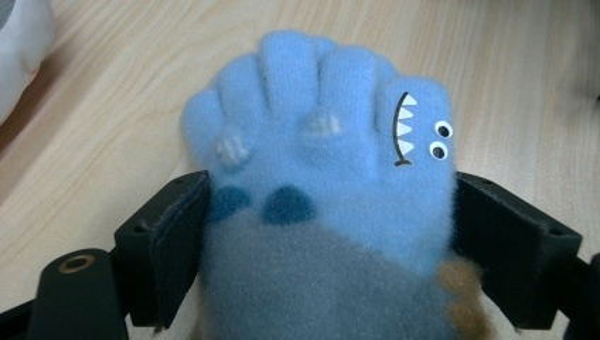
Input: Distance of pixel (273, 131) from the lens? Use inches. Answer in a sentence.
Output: Pixel (273, 131) appears at a camera distance of 3.4 inches.
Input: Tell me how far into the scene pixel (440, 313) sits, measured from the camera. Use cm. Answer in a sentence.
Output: Pixel (440, 313) has a depth from the camera of 6.8 centimeters.
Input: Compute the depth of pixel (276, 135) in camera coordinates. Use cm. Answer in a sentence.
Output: Along the camera's viewing axis, pixel (276, 135) is 8.7 centimeters out.
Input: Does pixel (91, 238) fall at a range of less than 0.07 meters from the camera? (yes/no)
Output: no
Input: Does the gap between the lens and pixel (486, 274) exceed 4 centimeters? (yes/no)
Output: yes
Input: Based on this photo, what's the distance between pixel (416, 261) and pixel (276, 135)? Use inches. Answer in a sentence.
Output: The direct distance between pixel (416, 261) and pixel (276, 135) works out to 1.9 inches.
